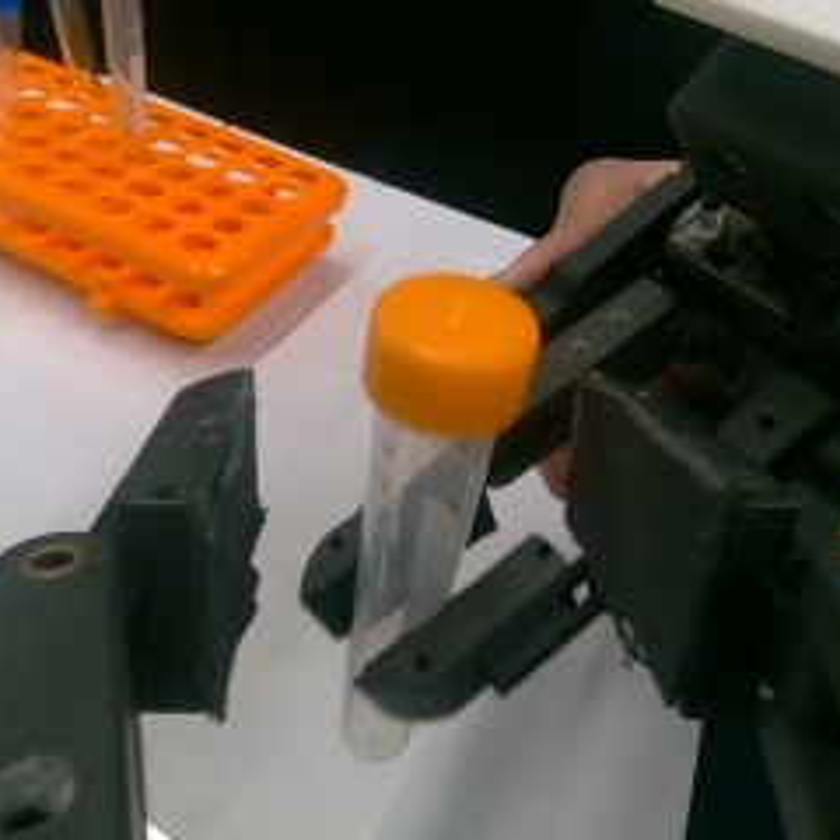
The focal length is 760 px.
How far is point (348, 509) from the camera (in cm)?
28.7
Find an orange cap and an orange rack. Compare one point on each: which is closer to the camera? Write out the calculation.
Orange cap: pixel (456, 330), depth ≈ 9.1 cm
Orange rack: pixel (173, 218), depth ≈ 32.7 cm
Comparison: 9.1 < 32.7
Answer: orange cap
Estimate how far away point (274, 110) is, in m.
1.17
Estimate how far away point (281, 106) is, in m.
1.16
